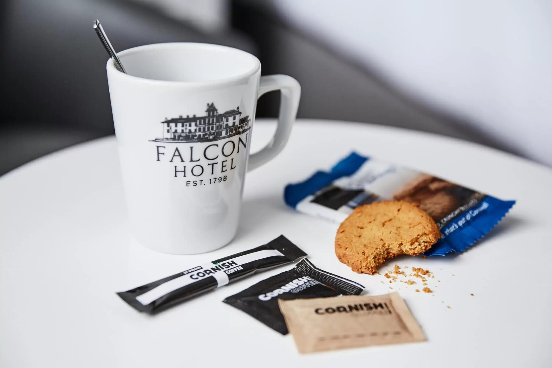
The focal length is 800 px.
Do you know how wide the white ceramic mug @ (190, 139) is? No need to be exact.
About 9 cm
The blue foil wrapper @ (399, 185) or the black sugar stick sachet @ (211, 276), farther from camera?
The blue foil wrapper
If you measured straight from the blue foil wrapper @ (399, 185) to the brown sugar sachet @ (350, 322) with a ruler, what would you get? No need to be exact.
About 15 cm
How long is the bitten cookie @ (384, 234) in actual size? No need to be exact.
About 6 cm
Depth estimate for the bitten cookie @ (384, 234), please. No need to be exact.
About 44 cm
